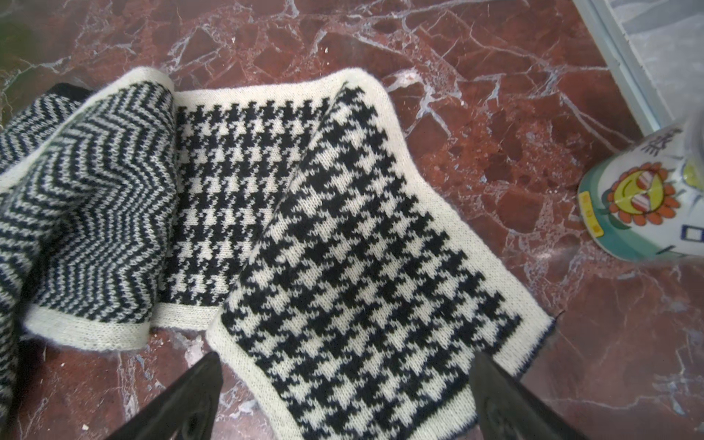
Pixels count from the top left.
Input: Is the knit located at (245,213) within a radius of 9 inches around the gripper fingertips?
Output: yes
